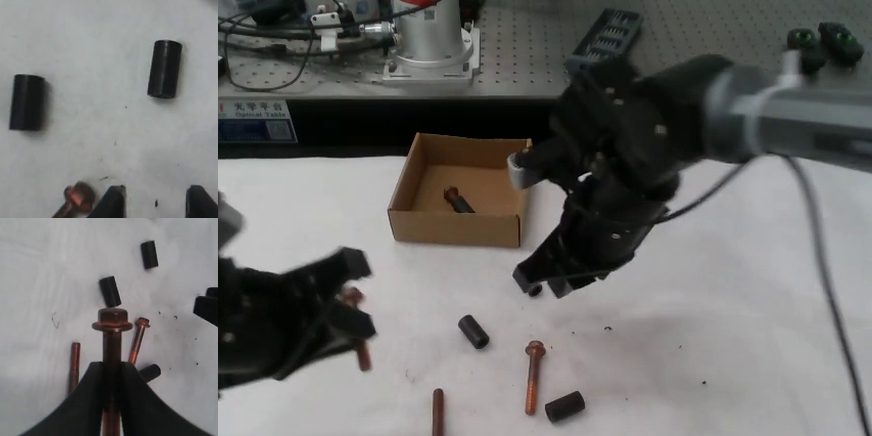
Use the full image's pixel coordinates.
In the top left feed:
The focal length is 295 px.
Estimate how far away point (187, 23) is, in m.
0.207
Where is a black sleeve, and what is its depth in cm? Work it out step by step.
Location: (164, 68)
Edges: (161, 97), (169, 40)
Size in the image = √((169 - 161)² + (97 - 40)²) = 58 px
True size ≈ 3.7 cm
Distance from the camera = focal length × true size / size in the image = 295 × 3.7 / 58 = 18.8 cm
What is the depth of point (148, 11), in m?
0.209
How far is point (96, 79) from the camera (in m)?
0.207
